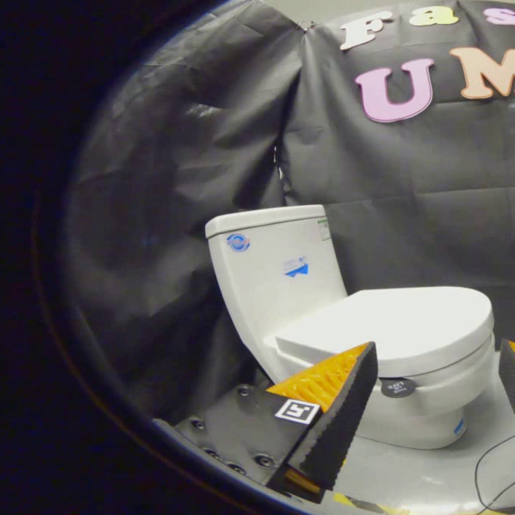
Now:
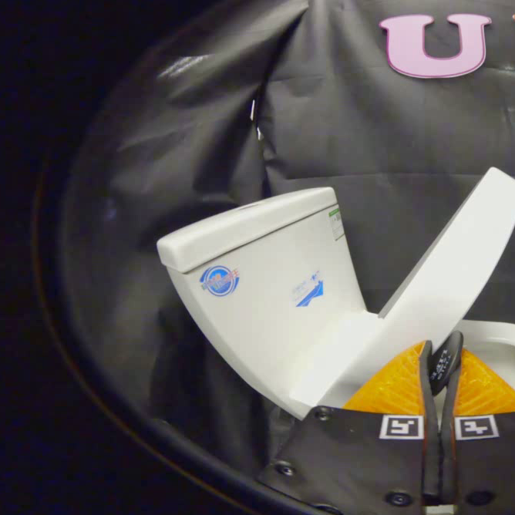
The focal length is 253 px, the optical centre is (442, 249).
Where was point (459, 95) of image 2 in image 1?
[417, 130]
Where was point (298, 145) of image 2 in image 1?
[307, 180]
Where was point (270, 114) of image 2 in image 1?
[287, 158]
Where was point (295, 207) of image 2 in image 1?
[294, 211]
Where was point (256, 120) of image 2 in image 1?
[277, 163]
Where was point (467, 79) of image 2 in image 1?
[422, 116]
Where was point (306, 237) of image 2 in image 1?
[299, 232]
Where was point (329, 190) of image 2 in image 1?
[320, 206]
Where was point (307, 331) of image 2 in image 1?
[290, 295]
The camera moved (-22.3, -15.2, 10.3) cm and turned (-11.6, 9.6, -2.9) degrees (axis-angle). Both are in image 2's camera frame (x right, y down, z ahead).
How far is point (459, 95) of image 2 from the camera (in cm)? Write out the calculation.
Same point in image 1: (417, 130)
Lens distortion: too large to triangulate
Depth by eye ≈ 54.4 cm
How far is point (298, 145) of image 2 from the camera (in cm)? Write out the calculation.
Same point in image 1: (307, 180)
Lens distortion: too large to triangulate
Depth by eye ≈ 54.8 cm
